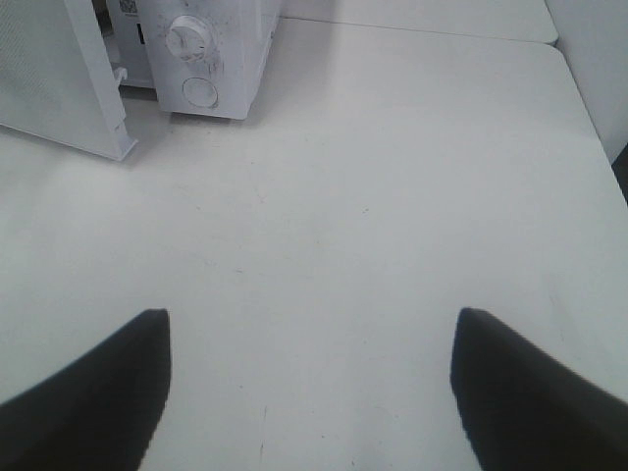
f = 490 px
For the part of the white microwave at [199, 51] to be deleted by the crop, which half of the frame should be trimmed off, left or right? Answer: left
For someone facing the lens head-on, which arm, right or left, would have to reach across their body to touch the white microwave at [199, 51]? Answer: left
